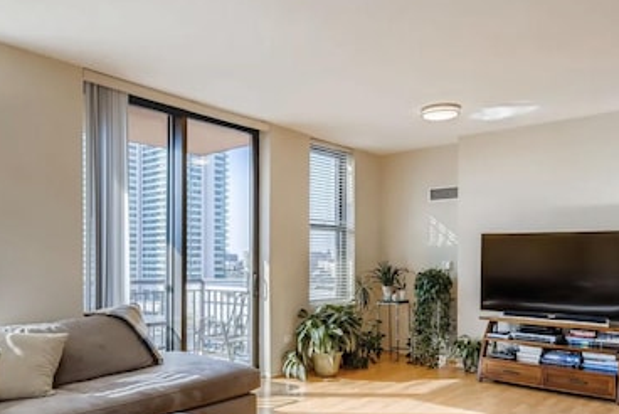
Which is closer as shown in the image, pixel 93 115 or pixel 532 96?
pixel 93 115

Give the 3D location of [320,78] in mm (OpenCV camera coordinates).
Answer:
(75, -944, 4097)

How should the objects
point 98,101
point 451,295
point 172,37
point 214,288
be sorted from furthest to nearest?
point 451,295
point 214,288
point 98,101
point 172,37

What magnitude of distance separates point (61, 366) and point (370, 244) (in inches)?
174

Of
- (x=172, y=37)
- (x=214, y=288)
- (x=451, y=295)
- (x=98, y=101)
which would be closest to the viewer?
(x=172, y=37)

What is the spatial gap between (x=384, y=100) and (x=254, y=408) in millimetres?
2738

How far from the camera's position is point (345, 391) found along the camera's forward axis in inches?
187

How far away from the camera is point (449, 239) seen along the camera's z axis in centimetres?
631

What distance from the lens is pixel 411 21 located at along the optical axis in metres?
3.14

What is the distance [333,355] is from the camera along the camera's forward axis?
17.3ft

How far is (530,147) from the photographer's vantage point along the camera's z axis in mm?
5582

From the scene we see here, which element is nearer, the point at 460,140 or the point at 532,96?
the point at 532,96

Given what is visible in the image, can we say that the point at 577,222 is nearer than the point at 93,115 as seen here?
No

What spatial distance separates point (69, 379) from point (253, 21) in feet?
7.63

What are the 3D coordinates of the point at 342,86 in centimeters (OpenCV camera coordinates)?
(25, -92, 430)

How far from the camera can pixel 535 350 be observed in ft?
16.2

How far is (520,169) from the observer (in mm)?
5617

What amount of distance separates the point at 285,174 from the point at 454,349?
2677mm

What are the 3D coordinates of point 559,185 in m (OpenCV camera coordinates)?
(2.43, -0.19, 5.38)

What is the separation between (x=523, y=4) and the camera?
2.95 metres

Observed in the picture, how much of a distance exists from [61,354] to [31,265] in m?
0.75

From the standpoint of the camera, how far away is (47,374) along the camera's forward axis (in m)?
2.79

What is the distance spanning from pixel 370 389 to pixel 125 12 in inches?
144
